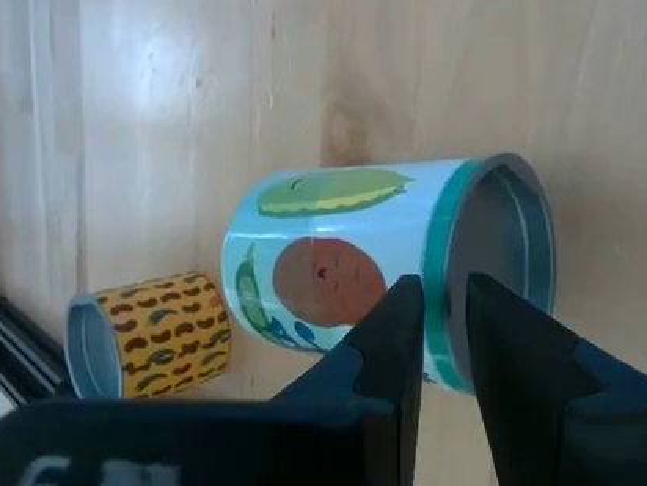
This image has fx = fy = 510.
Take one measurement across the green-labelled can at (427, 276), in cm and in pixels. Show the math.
True size ~ 9.6 cm
Edges: (226, 294), (554, 266)
Size in pixels = sqrt((554 - 226)**2 + (294 - 266)**2) = 329 px
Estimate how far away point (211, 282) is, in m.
0.284
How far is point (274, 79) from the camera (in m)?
0.249
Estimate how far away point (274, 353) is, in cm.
26.2
